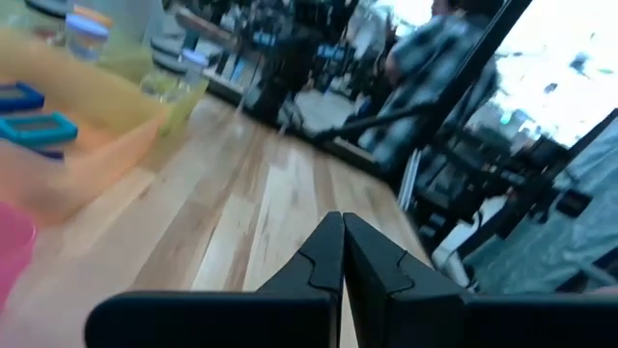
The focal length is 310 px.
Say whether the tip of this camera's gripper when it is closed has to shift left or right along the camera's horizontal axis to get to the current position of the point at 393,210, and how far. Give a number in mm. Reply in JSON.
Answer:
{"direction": "right", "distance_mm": 153}

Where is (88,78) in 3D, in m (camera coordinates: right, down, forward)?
(-0.268, -0.118, 0.372)

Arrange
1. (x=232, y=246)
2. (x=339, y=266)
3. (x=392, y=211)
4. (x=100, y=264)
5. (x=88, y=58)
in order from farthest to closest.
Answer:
(x=392, y=211) → (x=88, y=58) → (x=232, y=246) → (x=100, y=264) → (x=339, y=266)

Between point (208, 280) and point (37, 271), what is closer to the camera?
point (37, 271)

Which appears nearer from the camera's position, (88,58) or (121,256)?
(121,256)

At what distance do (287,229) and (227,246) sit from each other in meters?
0.094

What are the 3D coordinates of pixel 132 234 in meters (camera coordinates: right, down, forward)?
(-0.154, 0.050, 0.269)

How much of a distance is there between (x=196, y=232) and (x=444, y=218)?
78.8cm

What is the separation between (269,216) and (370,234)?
0.318m

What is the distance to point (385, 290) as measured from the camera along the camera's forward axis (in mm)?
61

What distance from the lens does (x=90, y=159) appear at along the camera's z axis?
251 mm

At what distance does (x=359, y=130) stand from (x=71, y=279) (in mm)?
693

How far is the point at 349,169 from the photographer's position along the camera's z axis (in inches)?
26.84

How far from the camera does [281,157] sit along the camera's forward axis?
559 millimetres

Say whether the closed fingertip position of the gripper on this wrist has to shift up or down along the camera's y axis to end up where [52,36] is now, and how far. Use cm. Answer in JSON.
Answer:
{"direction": "up", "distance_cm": 18.3}

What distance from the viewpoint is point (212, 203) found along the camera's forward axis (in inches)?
14.10

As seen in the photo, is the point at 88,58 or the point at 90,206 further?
the point at 88,58

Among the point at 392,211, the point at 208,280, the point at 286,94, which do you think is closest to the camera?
the point at 208,280

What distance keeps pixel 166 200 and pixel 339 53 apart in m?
0.381

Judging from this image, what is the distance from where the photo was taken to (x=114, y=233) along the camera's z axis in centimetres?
26.1

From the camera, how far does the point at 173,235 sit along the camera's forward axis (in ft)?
0.955

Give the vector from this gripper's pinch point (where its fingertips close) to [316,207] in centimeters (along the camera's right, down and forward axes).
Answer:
(-0.2, 2.7, 36.3)

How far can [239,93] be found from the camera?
2.225 feet

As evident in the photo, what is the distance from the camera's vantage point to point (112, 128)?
0.378m

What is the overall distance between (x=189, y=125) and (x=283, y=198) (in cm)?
19.1

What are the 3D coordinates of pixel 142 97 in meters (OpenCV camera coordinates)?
(-0.207, -0.098, 0.382)

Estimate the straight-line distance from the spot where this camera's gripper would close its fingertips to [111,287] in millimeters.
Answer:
200
